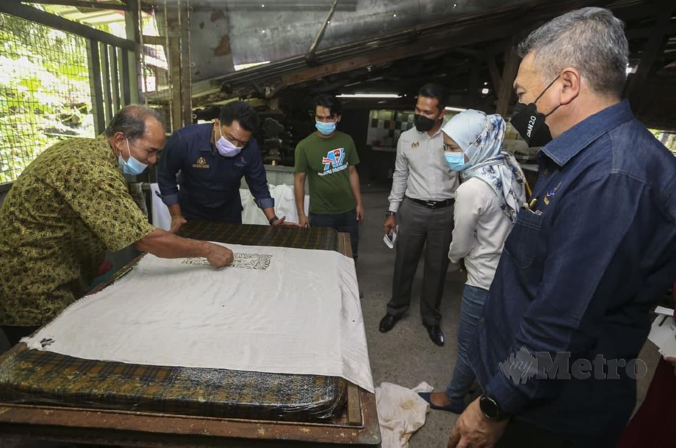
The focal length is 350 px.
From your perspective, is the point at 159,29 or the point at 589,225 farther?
the point at 159,29

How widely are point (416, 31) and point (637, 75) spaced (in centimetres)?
271

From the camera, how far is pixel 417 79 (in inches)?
291

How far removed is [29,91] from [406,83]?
690 centimetres

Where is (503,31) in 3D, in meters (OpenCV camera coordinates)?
(2.26, -2.62, 4.73)

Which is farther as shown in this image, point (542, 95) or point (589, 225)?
point (542, 95)

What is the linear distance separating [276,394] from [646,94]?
18.3 ft

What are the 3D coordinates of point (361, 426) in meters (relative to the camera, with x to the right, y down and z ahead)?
(0.07, 0.57, 0.98)

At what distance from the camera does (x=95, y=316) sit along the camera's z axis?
1280 mm

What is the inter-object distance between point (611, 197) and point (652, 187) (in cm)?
10

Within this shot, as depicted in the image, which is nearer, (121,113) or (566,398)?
(566,398)

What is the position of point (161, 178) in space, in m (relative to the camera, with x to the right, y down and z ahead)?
(-1.21, -0.31, 2.38)

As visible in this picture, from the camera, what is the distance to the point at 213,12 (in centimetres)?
470

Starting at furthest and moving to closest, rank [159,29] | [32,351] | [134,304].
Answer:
[159,29]
[134,304]
[32,351]

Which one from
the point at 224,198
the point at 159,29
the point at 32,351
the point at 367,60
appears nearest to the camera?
the point at 32,351

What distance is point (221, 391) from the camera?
1.01 metres

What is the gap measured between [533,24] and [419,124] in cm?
350

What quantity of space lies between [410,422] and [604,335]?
1.34 metres

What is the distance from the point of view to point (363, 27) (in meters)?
5.07

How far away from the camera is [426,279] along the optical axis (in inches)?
106

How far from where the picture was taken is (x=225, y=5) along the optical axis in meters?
4.68

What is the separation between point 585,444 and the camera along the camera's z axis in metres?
0.97

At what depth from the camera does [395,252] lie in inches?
185
